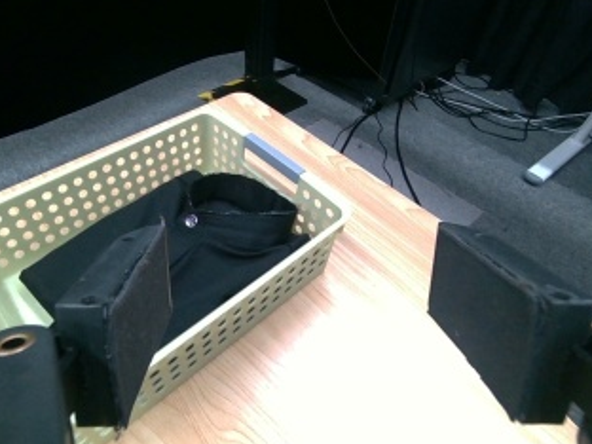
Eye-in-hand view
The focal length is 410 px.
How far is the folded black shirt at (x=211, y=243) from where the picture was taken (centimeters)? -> 36 cm
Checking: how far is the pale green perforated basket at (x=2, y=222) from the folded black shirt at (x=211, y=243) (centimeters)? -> 18 cm
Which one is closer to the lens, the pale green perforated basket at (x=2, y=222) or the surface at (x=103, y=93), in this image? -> The pale green perforated basket at (x=2, y=222)
